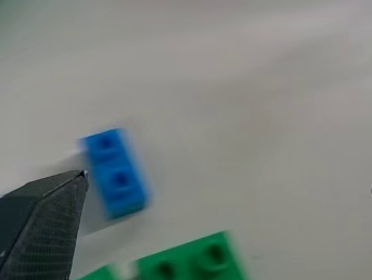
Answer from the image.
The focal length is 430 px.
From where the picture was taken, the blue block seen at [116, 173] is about 151 mm away.
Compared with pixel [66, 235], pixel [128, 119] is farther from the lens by 82 mm.
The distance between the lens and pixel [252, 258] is 138 mm.
